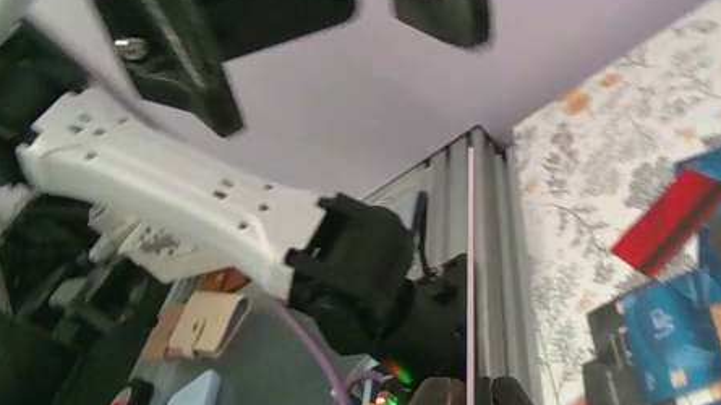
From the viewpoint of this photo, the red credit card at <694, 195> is 49.2 cm away.
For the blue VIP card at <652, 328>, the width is 7.1 cm.
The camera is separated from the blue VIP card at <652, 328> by 43.4 cm.
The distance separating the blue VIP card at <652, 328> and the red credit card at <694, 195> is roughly 10.9 cm.
